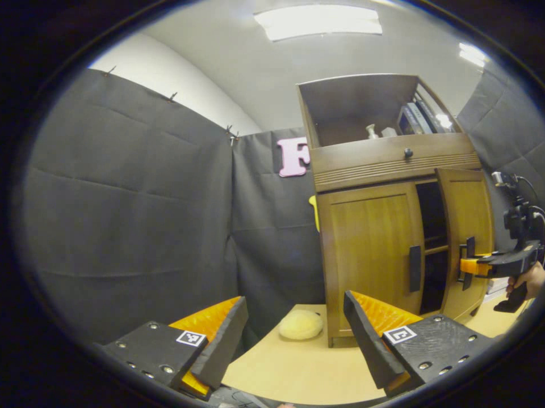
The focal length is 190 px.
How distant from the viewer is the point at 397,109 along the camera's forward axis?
2.217 ft

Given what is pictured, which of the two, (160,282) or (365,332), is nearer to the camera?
(365,332)

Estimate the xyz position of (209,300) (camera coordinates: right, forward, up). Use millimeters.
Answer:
(-378, 862, -620)

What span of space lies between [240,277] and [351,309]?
46.51 inches

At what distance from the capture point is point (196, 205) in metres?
1.04

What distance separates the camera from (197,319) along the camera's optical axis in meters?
0.10

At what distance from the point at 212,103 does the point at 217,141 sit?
119.3 centimetres

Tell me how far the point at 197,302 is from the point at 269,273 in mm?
524

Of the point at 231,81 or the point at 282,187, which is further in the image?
the point at 231,81

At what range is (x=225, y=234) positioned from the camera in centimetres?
115.5

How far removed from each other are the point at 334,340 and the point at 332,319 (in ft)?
0.44

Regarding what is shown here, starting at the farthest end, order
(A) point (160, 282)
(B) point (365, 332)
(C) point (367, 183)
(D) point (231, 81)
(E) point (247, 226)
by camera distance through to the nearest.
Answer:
1. (D) point (231, 81)
2. (E) point (247, 226)
3. (A) point (160, 282)
4. (C) point (367, 183)
5. (B) point (365, 332)

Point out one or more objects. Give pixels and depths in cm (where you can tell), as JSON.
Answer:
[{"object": "yellow sponge", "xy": [301, 324], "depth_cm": 52.2}, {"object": "pale tabletop", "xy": [298, 368]}, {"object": "shoe cabinet", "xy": [389, 158], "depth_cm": 43.8}]

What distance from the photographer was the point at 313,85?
0.70 metres

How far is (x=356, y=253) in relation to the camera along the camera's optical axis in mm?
435

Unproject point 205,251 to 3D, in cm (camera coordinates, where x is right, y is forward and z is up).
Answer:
(-39.3, 97.7, -31.2)

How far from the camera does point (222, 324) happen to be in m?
0.09

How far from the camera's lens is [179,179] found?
0.98m
